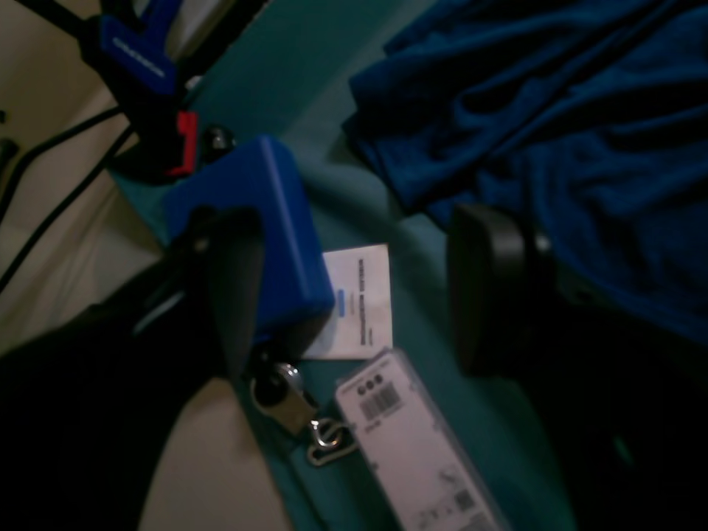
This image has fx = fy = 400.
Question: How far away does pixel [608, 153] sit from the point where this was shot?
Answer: 203 mm

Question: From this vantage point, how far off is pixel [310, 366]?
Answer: 267 mm

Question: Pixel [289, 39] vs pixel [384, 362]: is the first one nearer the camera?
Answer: no

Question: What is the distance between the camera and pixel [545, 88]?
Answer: 217 mm

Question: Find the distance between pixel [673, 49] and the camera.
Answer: 195 mm

